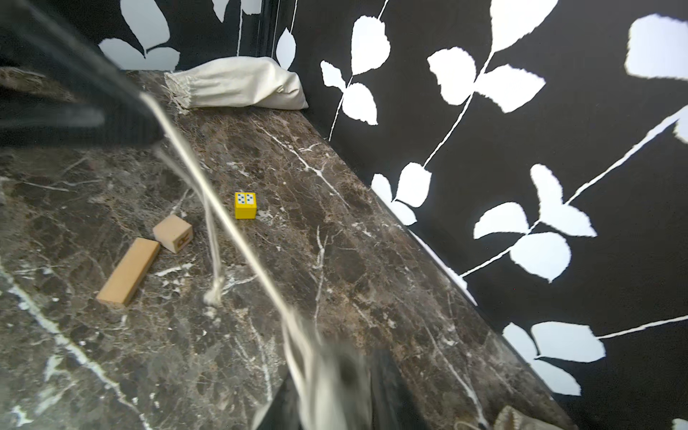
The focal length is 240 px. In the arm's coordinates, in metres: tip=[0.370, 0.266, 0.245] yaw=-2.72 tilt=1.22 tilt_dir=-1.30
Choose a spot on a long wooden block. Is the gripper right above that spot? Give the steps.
Long wooden block: at (128, 271)
Going straight down, the gripper lands at: (259, 415)
Gap right in the picture ≈ -0.174 m
Gap up in the picture ≈ 0.114 m
Picture right, in the arm's axes = (cos(yaw), sin(yaw)) = (cos(-2.72), sin(-2.72)) = (-0.912, -0.409)
Picture up, in the arm's axes = (-sin(yaw), cos(yaw)) = (0.409, -0.912)
Move = gap right · picture right + gap up · picture up = -0.174 · (-0.912, -0.409) + 0.114 · (0.409, -0.912) = (0.205, -0.033) m
New position = tip + move = (0.370, 0.266) + (0.205, -0.033) = (0.575, 0.233) m
Distance to move = √(0.205² + (-0.033)²) = 0.208 m
Lined up (within 0.02 m)? 0.208 ≥ 0.02, so no
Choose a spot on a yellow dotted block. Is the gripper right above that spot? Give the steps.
Yellow dotted block: at (246, 204)
Going straight down, the gripper lands at: (259, 415)
Gap right in the picture ≈ -0.078 m
Gap up in the picture ≈ 0.234 m
Picture right, in the arm's axes = (cos(yaw), sin(yaw)) = (cos(-2.72), sin(-2.72)) = (-0.912, -0.409)
Picture up, in the arm's axes = (-sin(yaw), cos(yaw)) = (0.409, -0.912)
Move = gap right · picture right + gap up · picture up = -0.078 · (-0.912, -0.409) + 0.234 · (0.409, -0.912) = (0.167, -0.182) m
New position = tip + move = (0.370, 0.266) + (0.167, -0.182) = (0.537, 0.084) m
Distance to move = √(0.167² + (-0.182)²) = 0.247 m
Lined up (within 0.02 m)? 0.247 ≥ 0.02, so no
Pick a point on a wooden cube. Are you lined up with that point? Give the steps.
Wooden cube: at (173, 232)
Going straight down, the gripper lands at: (259, 415)
Gap right in the picture ≈ -0.148 m
Gap up in the picture ≈ 0.164 m
Picture right, in the arm's axes = (cos(yaw), sin(yaw)) = (cos(-2.72), sin(-2.72)) = (-0.912, -0.409)
Picture up, in the arm's axes = (-sin(yaw), cos(yaw)) = (0.409, -0.912)
Move = gap right · picture right + gap up · picture up = -0.148 · (-0.912, -0.409) + 0.164 · (0.409, -0.912) = (0.202, -0.089) m
New position = tip + move = (0.370, 0.266) + (0.202, -0.089) = (0.572, 0.177) m
Distance to move = √(0.202² + (-0.089)²) = 0.221 m
Lined up (within 0.02 m)? 0.221 ≥ 0.02, so no
